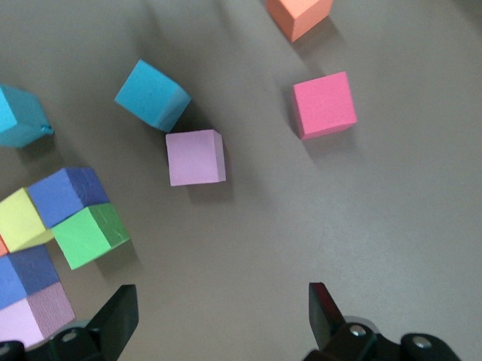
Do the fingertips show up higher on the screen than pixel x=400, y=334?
Yes.
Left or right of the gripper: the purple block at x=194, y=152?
Left.
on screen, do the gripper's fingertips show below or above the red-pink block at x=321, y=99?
Below.
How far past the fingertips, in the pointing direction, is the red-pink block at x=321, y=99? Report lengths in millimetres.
Around 183 millimetres.
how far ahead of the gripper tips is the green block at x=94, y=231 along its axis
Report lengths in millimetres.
Around 203 millimetres.
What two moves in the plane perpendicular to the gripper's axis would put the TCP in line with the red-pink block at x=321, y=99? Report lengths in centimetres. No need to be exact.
10 centimetres to the right, 13 centimetres up.
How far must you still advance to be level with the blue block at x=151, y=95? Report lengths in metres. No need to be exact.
Around 0.21 metres.
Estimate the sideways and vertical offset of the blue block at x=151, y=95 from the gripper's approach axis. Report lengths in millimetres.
97 millimetres to the left, 141 millimetres up.
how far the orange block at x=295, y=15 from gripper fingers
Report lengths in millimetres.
Around 308 millimetres.
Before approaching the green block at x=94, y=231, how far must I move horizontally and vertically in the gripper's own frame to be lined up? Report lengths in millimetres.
175 millimetres to the left, 27 millimetres down.
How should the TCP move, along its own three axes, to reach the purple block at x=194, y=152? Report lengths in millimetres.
45 millimetres to the left, 73 millimetres up, 194 millimetres forward.
